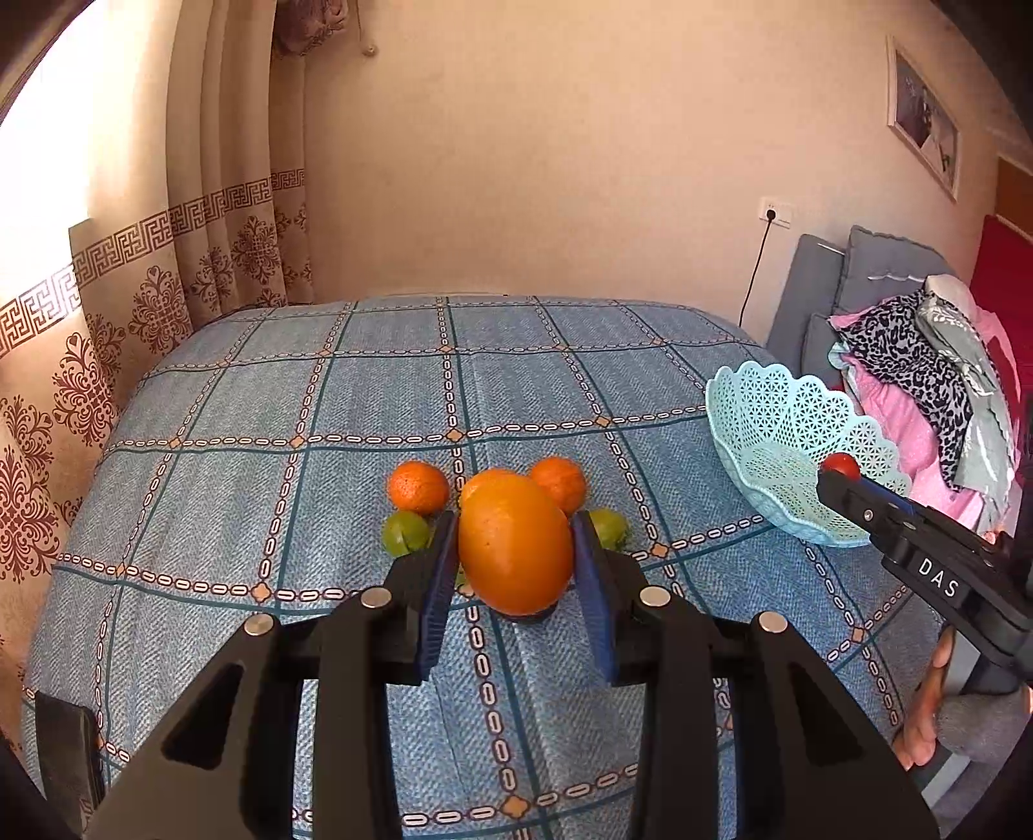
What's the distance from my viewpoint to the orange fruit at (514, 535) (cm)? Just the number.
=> 10.8
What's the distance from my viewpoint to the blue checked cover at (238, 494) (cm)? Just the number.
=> 23.8
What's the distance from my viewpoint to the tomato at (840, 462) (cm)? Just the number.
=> 15.8
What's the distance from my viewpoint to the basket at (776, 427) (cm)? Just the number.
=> 33.7
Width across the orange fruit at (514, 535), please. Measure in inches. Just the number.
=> 1.6
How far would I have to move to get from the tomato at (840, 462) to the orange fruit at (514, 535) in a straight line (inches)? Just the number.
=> 7.2
